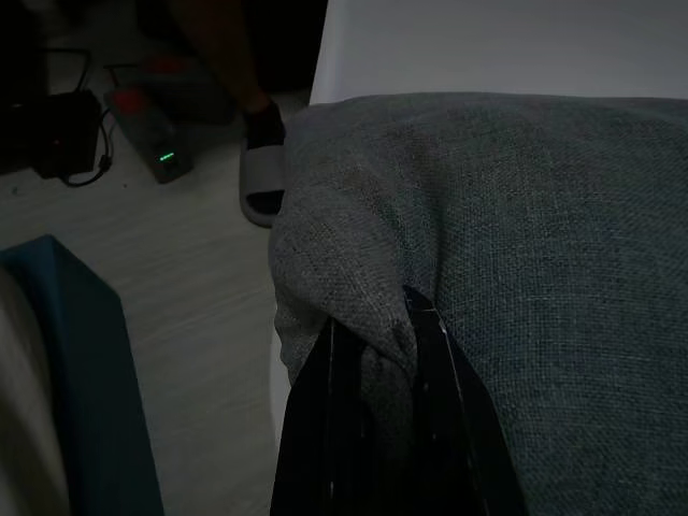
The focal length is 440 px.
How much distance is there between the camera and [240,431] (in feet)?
2.11

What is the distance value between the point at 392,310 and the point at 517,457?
0.119 feet

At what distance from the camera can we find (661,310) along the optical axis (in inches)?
3.87

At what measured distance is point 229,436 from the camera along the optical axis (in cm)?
64.0

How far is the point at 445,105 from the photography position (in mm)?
143

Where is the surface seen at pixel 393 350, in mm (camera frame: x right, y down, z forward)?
(8, 16, 78)

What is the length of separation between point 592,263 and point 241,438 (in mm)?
631

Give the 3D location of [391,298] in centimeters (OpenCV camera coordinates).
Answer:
(0.8, 0.7, 8.2)

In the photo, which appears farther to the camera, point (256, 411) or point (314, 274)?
point (256, 411)

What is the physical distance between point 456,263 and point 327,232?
0.04 metres

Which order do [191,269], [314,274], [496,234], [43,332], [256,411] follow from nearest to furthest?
[314,274] → [496,234] → [43,332] → [256,411] → [191,269]

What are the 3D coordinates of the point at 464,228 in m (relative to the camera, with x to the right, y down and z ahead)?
(0.029, -0.008, 0.113)

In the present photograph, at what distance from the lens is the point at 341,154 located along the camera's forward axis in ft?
0.43

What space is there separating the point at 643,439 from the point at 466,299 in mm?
42

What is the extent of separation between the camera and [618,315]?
0.10 m

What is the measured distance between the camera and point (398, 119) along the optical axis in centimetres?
14.4

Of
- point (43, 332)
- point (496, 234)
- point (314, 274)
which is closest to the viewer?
point (314, 274)

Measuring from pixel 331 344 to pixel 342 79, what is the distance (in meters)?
0.26

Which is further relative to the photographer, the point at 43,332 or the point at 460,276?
the point at 43,332

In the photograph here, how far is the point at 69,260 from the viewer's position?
0.63 m

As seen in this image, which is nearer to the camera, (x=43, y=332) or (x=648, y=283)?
(x=648, y=283)

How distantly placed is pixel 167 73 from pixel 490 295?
0.97 metres

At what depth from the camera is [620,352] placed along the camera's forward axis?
0.303ft
